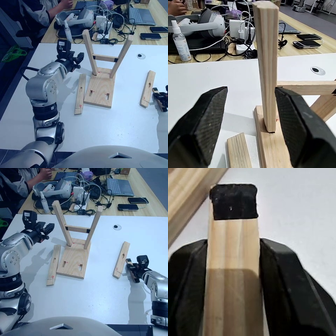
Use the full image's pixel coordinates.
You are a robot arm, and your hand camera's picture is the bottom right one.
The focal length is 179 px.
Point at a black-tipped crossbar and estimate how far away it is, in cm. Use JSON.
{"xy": [232, 239], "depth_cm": 9.1}
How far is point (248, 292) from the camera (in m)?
0.082
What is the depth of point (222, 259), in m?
0.087
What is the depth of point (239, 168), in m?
0.116
